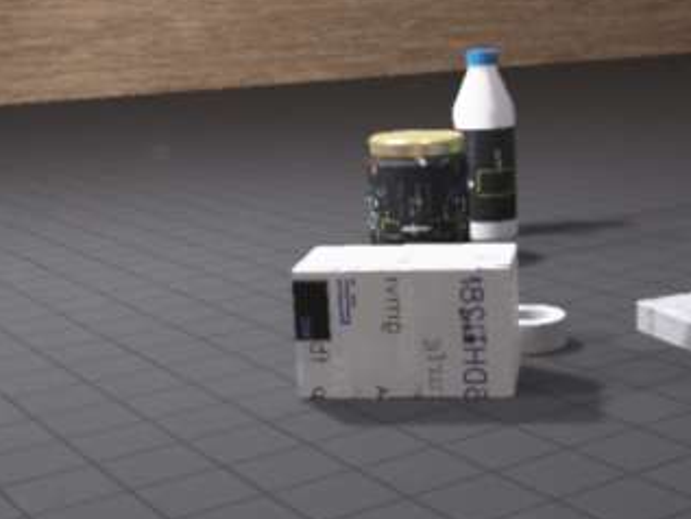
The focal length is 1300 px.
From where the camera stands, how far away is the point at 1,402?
788 mm

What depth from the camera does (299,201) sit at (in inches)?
58.35

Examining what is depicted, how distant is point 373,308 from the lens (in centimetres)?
73.4

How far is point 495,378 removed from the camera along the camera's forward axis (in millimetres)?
729

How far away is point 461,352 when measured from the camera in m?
0.729

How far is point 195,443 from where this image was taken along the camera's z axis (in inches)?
27.20

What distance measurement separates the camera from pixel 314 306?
74.0cm

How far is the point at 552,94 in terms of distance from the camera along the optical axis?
9.207ft

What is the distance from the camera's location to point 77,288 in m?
1.087

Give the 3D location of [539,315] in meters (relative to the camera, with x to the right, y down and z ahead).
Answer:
(0.128, 0.037, 0.848)
